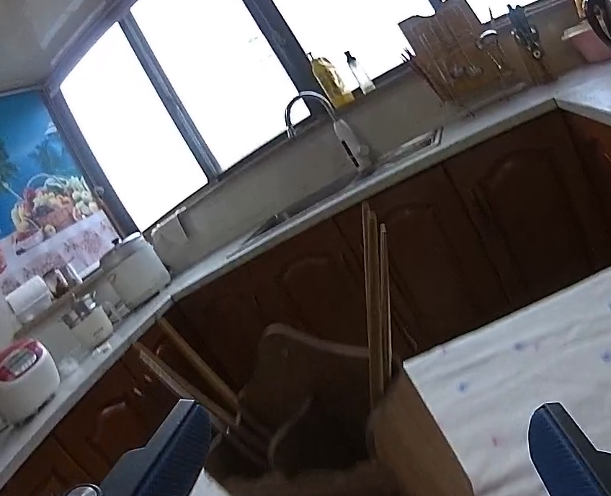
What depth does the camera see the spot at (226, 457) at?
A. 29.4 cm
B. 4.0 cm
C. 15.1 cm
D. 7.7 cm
A

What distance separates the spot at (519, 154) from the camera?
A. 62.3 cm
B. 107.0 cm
B

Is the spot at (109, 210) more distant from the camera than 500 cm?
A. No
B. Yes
A

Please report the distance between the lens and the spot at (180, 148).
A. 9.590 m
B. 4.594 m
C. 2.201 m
C

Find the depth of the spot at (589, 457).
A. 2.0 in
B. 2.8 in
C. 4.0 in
B

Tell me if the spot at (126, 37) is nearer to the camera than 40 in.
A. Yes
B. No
B

